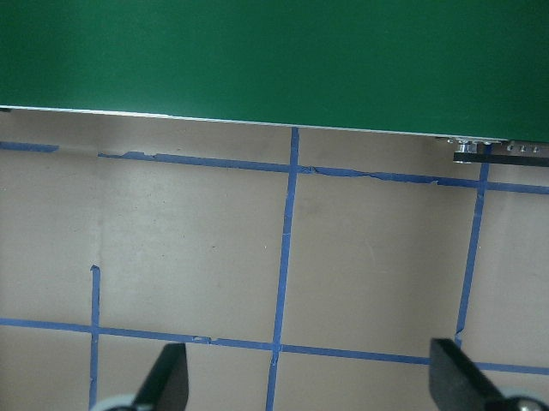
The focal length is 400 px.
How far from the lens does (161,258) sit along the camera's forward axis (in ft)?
1.721

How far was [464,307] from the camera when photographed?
51.9 cm

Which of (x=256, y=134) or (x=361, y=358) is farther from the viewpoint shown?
(x=361, y=358)

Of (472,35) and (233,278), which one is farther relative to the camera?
(233,278)

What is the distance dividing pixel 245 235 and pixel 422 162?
241mm

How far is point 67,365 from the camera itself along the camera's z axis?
0.548 meters

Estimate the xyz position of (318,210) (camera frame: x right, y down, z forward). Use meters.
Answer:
(0.054, 0.006, 0.509)

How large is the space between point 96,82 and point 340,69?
261 mm

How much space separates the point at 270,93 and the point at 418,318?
34.4cm

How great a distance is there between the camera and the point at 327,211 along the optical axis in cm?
50.9

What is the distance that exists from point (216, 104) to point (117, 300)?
298 mm

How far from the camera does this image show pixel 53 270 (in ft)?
1.743

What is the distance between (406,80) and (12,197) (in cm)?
50.7

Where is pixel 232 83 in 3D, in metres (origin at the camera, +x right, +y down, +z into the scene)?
(-0.046, -0.130, 0.423)

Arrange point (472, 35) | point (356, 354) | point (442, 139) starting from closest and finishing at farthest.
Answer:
point (472, 35), point (442, 139), point (356, 354)

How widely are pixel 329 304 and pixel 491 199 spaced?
24.3cm

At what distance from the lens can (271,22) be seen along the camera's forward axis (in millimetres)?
416

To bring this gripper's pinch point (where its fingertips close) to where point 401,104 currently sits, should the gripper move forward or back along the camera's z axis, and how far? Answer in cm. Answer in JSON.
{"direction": "forward", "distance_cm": 26.0}

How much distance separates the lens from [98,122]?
50.5 centimetres

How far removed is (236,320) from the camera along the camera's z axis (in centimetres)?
53.2

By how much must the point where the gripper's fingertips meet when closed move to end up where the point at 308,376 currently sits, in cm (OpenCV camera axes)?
(3.2, 17.3, 37.8)

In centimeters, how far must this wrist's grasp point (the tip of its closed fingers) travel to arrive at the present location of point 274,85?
32.1

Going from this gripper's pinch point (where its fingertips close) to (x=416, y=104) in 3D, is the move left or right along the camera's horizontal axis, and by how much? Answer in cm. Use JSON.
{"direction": "right", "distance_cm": 13.5}

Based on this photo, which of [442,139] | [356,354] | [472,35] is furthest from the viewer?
[356,354]

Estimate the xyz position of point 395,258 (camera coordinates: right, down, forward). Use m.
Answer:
(0.154, 0.068, 0.514)

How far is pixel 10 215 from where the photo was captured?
0.524 metres
